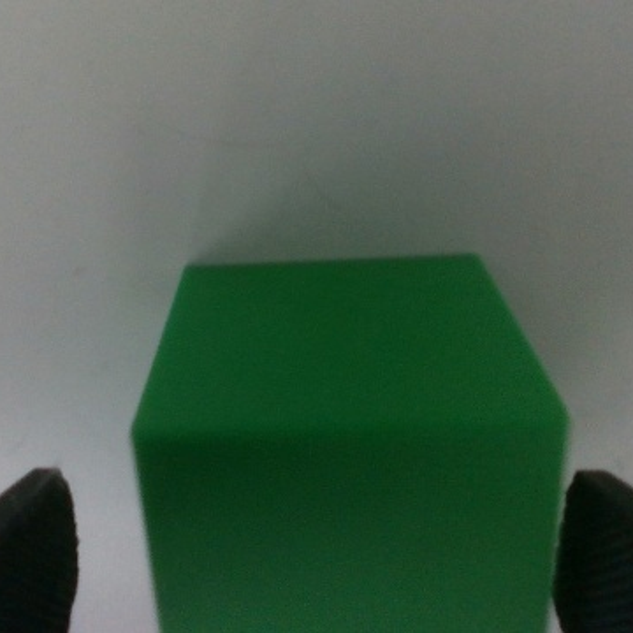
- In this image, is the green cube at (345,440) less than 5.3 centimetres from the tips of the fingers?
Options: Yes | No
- Yes
